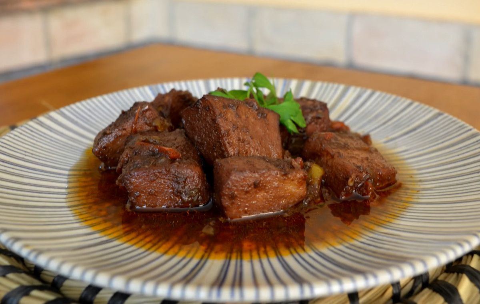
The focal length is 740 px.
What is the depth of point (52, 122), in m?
0.384
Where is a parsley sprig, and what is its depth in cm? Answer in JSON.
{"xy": [269, 101], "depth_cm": 37.4}
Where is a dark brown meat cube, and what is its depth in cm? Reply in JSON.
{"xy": [232, 128], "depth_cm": 33.2}
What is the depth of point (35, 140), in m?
0.365
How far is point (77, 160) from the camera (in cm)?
37.0
